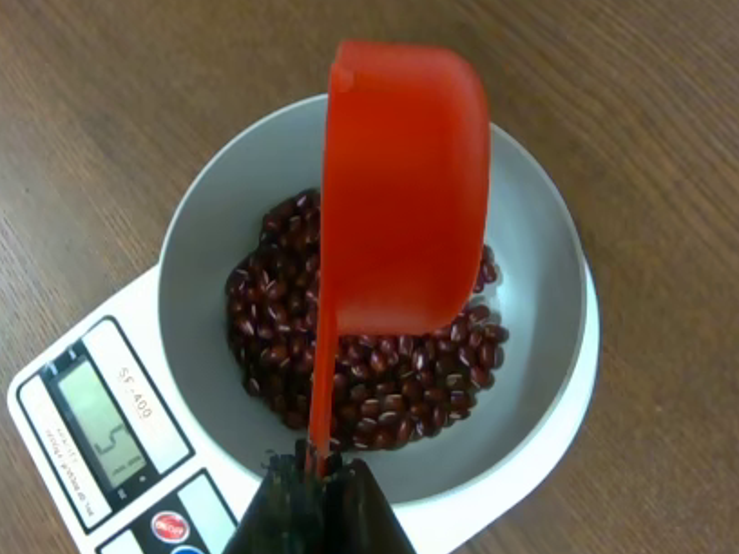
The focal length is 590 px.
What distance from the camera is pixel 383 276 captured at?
96 mm

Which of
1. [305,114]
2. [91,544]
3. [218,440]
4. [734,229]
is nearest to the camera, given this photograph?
[218,440]

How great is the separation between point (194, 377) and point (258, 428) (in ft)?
0.084

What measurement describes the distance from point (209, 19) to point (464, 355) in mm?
215

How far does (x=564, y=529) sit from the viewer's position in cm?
22.5

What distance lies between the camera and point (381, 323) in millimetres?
101

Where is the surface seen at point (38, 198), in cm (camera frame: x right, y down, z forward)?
(-16.1, -3.8, 27.4)

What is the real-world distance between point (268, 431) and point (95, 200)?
6.26 inches

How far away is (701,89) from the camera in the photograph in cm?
26.5

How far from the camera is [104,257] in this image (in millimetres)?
264

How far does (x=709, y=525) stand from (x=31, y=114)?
13.71 inches

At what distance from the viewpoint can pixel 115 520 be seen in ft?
0.721

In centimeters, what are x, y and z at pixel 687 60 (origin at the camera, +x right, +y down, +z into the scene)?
(14.0, -9.6, 26.8)

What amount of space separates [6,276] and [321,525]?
25.3 centimetres

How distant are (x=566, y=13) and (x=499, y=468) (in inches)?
8.70

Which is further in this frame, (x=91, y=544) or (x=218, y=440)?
(x=91, y=544)

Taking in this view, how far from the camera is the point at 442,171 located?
0.094 metres

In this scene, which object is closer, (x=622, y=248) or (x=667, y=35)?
(x=622, y=248)

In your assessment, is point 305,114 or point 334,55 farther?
point 334,55

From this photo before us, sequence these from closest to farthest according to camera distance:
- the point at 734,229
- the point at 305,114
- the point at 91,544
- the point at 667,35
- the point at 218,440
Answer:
the point at 218,440 → the point at 305,114 → the point at 91,544 → the point at 734,229 → the point at 667,35

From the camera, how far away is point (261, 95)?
279 mm

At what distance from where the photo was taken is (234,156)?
17.9 cm

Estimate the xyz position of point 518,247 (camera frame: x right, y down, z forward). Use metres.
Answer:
(0.047, -0.010, 0.192)
